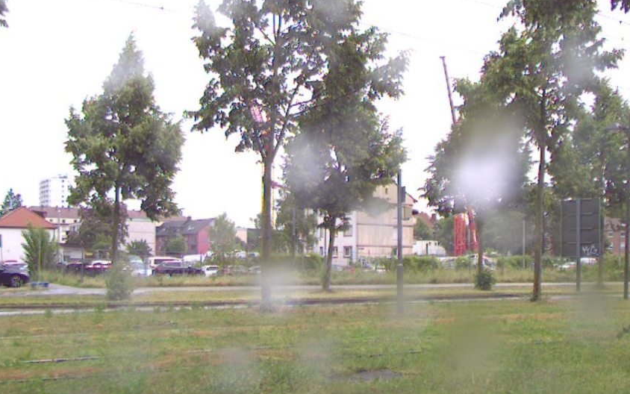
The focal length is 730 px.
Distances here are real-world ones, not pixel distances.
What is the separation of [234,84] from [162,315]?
21.1 feet

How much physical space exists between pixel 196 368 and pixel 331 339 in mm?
2820

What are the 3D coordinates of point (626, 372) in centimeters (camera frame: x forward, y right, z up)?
(773, 324, -176)

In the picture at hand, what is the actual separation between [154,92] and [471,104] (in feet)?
41.7

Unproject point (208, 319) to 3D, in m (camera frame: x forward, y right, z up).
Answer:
(13.19, -1.95, -2.15)

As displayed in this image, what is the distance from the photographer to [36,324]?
11.6 metres

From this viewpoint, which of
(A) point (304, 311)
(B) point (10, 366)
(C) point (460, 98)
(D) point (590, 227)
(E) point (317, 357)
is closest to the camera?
(B) point (10, 366)

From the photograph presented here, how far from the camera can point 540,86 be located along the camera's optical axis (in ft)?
79.4

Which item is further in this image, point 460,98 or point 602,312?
point 460,98

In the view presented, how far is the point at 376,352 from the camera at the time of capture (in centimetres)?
947

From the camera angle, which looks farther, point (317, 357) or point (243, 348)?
point (243, 348)

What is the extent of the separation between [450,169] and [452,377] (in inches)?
1244

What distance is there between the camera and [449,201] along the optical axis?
40072 mm

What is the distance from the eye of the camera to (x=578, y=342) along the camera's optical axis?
35.5 ft

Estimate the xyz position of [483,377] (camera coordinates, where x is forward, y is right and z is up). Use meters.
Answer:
(7.33, 1.67, -1.73)

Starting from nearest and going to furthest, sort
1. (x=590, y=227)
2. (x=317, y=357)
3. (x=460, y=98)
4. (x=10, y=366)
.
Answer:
1. (x=10, y=366)
2. (x=317, y=357)
3. (x=460, y=98)
4. (x=590, y=227)

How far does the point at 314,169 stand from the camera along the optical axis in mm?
33527

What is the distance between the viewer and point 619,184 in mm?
45648

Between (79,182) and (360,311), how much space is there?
58.7ft

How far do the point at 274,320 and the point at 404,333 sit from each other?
3.15 metres

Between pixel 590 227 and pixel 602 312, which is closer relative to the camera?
pixel 602 312

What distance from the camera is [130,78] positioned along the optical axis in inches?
1097

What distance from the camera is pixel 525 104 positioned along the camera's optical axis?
910 inches
